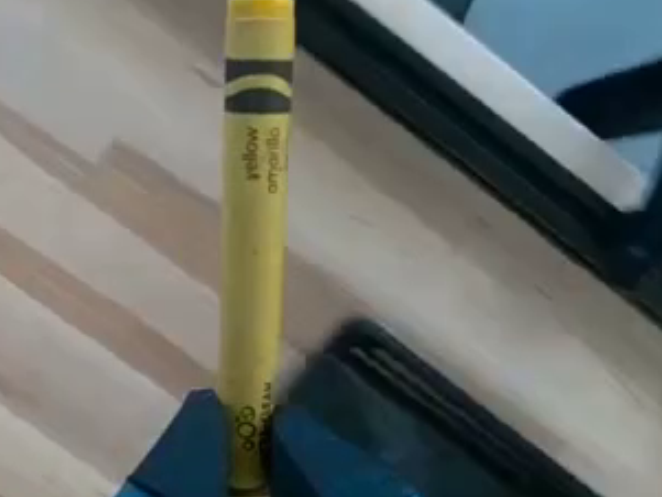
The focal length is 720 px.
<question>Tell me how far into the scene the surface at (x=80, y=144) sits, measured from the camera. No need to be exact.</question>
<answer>roughly 27 centimetres</answer>
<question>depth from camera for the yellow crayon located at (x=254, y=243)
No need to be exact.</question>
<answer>roughly 10 centimetres</answer>
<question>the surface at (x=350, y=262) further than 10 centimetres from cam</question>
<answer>yes</answer>
